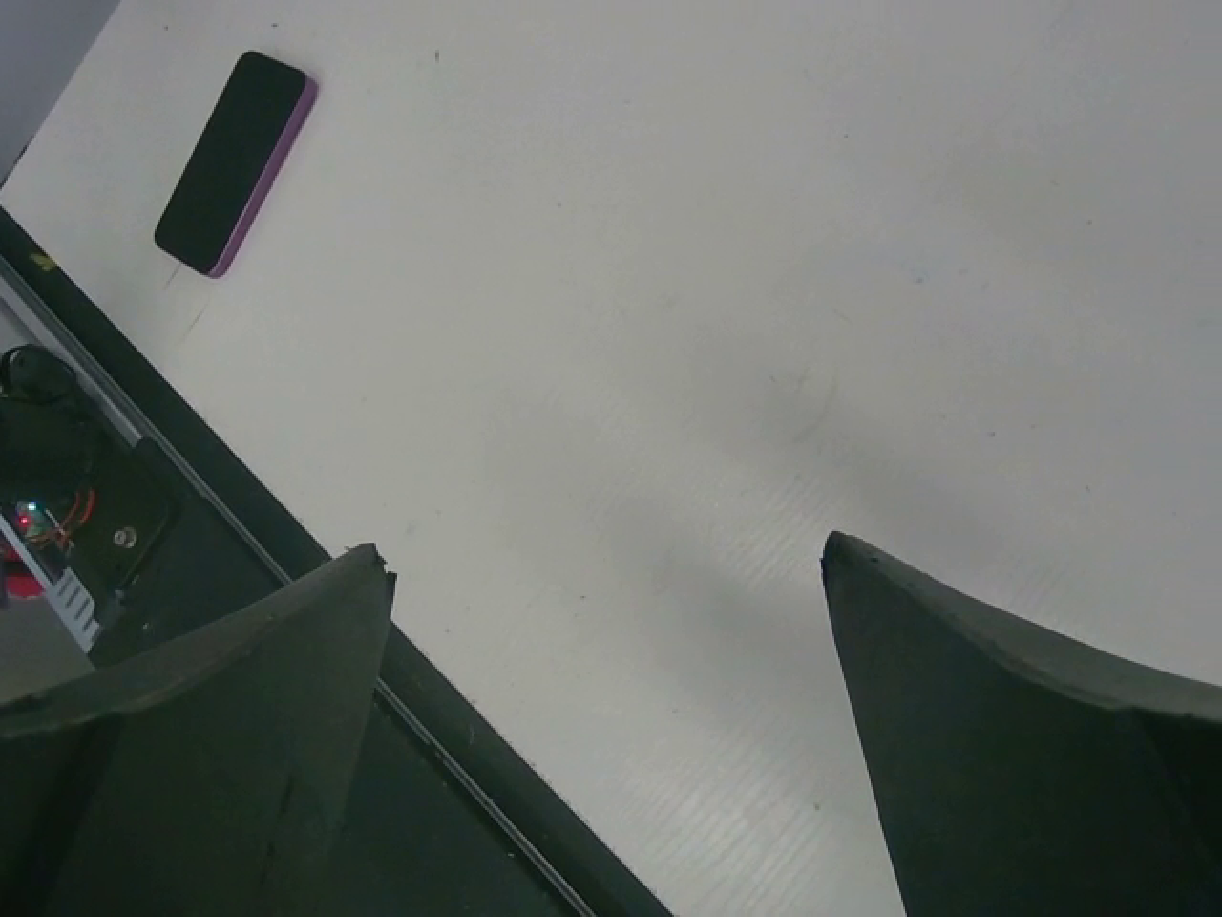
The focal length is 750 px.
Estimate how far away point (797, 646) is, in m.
0.340
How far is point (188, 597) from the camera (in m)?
0.456
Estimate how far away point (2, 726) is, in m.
0.067
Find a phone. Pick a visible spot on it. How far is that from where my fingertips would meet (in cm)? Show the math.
Where the fingertips would meet: pixel (606, 557), depth ≈ 14.9 cm
Phone: pixel (264, 100), depth ≈ 48.7 cm
Ahead = object depth - fingertip depth = 48.7 - 14.9 = 33.8 cm
Right of the fingertips ≈ -22.9 cm
Down from the fingertips ≈ -26.1 cm
Distance = sqrt(ahead^2 + right^2 + down^2) = sqrt(33.8^2 + (-22.9)^2 + (-26.1)^2) = 48.5 cm
